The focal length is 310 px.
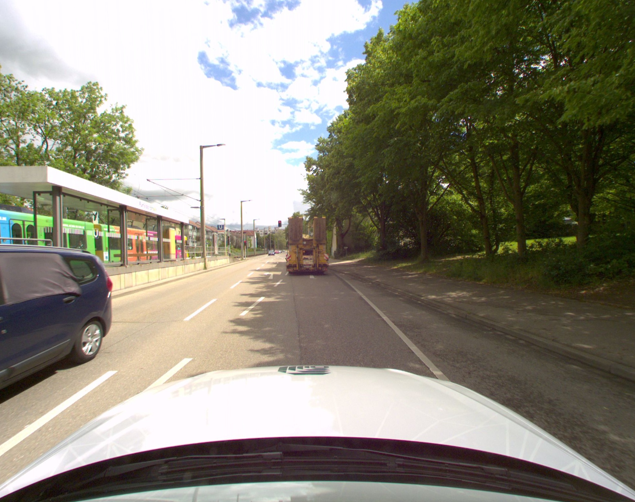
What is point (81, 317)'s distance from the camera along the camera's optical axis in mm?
4074

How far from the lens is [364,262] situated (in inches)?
1105

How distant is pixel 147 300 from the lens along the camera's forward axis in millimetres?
9434

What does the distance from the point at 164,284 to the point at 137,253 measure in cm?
184

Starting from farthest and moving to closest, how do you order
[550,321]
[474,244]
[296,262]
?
[474,244]
[296,262]
[550,321]

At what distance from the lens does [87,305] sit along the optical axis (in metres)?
4.21

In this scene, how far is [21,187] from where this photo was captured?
8.02 m

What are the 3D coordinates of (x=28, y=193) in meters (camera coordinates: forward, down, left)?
(8.72, -1.69, 8.58)

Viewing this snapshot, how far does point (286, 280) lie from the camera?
16.0 meters

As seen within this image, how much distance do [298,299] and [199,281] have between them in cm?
828

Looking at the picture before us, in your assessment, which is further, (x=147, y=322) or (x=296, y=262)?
(x=296, y=262)

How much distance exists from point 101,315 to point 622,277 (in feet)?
37.2

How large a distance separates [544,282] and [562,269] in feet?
1.96

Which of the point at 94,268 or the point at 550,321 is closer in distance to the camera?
the point at 94,268

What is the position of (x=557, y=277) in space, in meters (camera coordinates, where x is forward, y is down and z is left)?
(8.98, 0.70, -6.57)

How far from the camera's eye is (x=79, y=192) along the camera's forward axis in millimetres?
8983

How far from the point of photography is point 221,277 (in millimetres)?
17605

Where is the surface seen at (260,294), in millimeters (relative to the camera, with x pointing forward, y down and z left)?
(11096, 1522, 2086)

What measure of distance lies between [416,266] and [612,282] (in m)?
10.7

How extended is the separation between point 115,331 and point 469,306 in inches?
293

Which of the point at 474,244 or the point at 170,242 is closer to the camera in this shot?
the point at 170,242

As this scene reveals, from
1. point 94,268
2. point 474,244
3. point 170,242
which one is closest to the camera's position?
point 94,268

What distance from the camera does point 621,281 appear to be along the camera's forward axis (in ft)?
25.7
